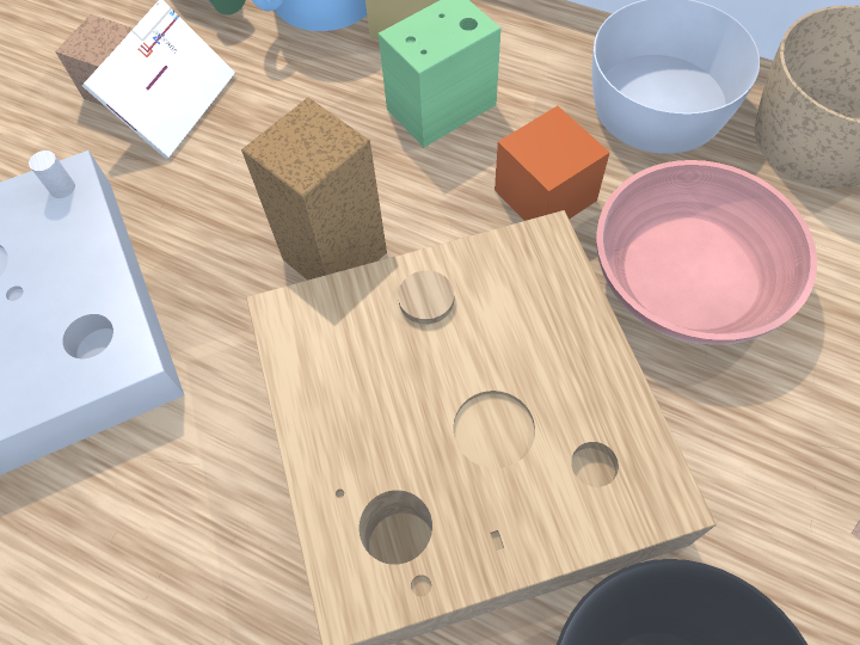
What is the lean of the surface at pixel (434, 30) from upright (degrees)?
About 90 degrees.

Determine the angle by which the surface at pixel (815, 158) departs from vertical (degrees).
About 7 degrees.

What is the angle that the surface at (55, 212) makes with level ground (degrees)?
About 0 degrees.

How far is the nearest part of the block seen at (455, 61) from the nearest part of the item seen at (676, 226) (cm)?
About 13.5 cm.

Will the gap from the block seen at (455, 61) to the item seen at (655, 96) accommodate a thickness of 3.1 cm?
Yes.

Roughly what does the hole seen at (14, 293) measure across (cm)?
About 1.1 cm.

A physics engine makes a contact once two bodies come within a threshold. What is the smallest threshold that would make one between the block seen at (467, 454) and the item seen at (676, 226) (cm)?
About 1.2 cm.

